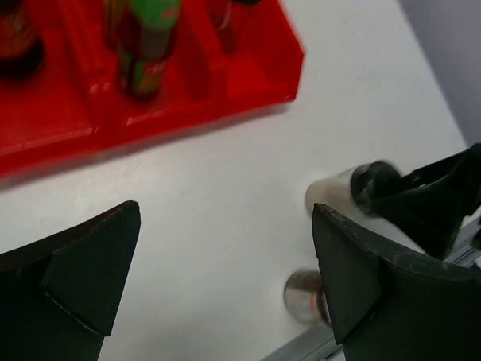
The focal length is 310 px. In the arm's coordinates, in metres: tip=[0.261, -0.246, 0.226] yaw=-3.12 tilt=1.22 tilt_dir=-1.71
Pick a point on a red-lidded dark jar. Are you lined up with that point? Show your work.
Red-lidded dark jar: at (14, 43)
Going straight down, the gripper lands at: (152, 242)
Error right in the picture ≈ -0.146 m
Error up in the picture ≈ 0.165 m
Picture right, in the arm's axes = (cos(yaw), sin(yaw)) = (cos(-3.12), sin(-3.12)) = (-1.000, -0.022)
Picture up, in the arm's axes = (-sin(yaw), cos(yaw)) = (0.022, -1.000)
Move = error right × picture right + error up × picture up = -0.146 × (-1.000, -0.022) + 0.165 × (0.022, -1.000) = (0.150, -0.162) m
Goal = tip + move = (0.261, -0.246) + (0.150, -0.162) = (0.411, -0.408) m
Length of the move = √(0.150² + (-0.162)²) = 0.221 m
Lined up (within 0.02 m)? 0.221 ≥ 0.02, so no
